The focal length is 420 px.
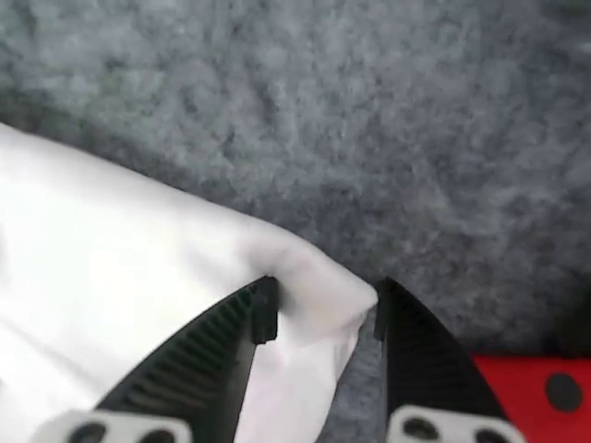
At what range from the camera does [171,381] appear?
86mm

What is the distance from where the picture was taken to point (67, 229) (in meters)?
0.11

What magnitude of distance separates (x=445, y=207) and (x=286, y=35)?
60 mm

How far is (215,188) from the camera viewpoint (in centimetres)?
11.0

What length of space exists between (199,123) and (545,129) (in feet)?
0.28

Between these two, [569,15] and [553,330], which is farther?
[553,330]

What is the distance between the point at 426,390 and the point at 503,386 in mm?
43

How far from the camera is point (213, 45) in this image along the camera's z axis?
3.84 inches

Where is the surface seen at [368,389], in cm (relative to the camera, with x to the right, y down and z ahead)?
(2.1, 5.4, 13.5)

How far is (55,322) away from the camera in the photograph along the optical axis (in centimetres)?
12.1

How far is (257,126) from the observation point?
104mm

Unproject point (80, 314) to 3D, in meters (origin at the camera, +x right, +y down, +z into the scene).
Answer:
(-0.064, 0.027, 0.120)

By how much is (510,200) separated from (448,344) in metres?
0.04

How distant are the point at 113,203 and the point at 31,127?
2.7 cm

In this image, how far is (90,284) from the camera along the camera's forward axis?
11.7 centimetres

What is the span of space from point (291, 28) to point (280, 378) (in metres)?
0.10

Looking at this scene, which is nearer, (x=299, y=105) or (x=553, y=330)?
(x=299, y=105)

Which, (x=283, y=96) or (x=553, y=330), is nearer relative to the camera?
(x=283, y=96)

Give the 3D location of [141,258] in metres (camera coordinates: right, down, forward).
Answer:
(-0.044, 0.010, 0.113)

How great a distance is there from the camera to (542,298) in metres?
0.12

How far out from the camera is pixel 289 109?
10.3cm
